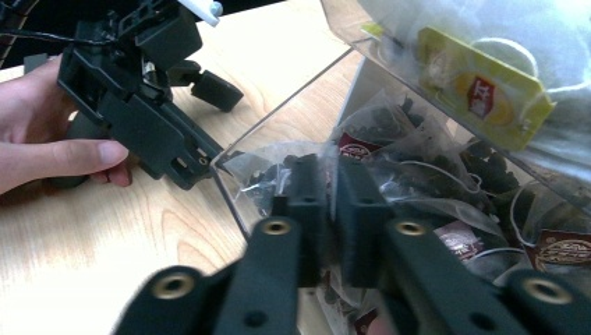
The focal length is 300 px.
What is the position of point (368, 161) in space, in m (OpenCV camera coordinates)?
(0.033, -0.003, 0.135)

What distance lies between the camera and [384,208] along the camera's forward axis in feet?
0.248

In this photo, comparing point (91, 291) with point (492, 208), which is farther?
point (91, 291)

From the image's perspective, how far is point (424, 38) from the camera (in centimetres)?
7.3

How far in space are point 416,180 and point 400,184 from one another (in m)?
0.012

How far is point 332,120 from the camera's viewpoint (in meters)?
0.293

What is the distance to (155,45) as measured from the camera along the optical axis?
154 mm

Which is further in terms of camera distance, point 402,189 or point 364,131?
point 364,131

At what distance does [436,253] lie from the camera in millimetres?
61

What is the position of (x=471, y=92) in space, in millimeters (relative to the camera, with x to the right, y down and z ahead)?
(42, -17, 71)

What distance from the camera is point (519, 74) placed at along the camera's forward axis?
0.057 meters

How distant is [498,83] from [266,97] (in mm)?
255

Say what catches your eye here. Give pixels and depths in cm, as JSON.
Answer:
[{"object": "dark sachets", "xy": [390, 140], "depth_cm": 13.8}]

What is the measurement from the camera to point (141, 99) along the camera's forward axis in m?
0.155

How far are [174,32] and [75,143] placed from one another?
9.2 centimetres

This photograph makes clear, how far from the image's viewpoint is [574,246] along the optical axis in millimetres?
100

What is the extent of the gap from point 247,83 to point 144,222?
0.570ft

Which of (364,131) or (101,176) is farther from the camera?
(101,176)
